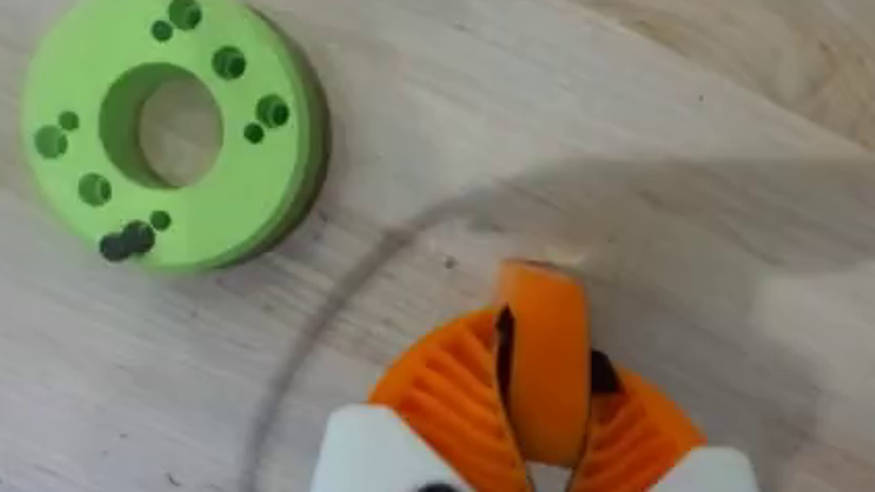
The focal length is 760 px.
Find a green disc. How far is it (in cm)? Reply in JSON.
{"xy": [149, 34], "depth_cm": 22.4}
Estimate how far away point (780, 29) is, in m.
0.242
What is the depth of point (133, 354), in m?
0.255
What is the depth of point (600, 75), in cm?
24.4
